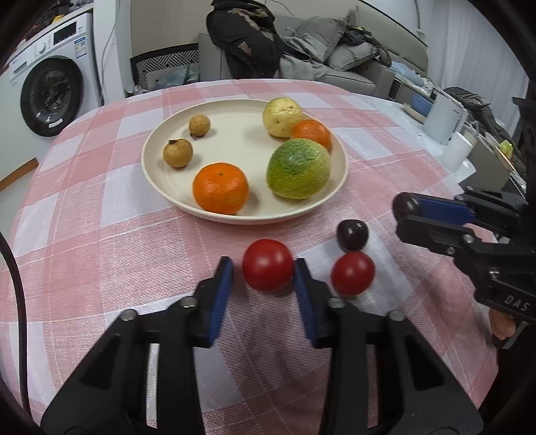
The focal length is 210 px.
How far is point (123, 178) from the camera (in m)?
0.174
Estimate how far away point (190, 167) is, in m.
0.185
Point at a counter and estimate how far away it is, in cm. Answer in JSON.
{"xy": [100, 241], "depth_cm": 12.8}
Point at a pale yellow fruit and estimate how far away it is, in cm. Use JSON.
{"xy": [282, 116], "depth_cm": 19.8}
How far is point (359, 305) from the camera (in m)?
0.121
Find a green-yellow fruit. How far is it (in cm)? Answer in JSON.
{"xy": [297, 168], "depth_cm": 13.9}
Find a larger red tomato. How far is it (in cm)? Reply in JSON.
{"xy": [268, 264], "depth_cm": 10.9}
